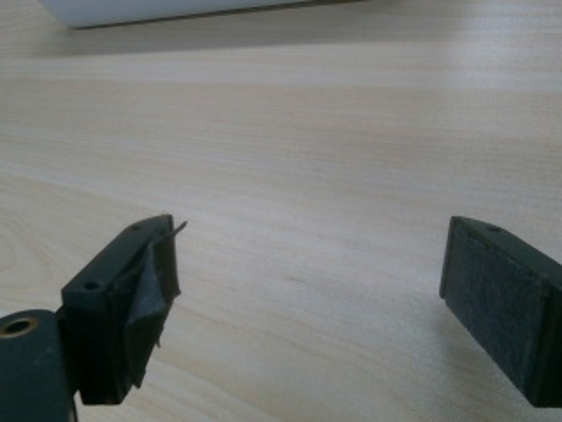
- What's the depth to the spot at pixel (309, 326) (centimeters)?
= 13.2
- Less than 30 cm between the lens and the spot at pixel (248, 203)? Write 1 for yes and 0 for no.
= 1
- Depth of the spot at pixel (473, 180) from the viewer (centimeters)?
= 14.0
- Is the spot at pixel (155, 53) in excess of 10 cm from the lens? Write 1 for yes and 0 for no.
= 1
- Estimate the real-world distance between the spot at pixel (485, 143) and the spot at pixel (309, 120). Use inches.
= 2.9
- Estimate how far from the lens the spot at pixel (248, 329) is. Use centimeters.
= 13.8
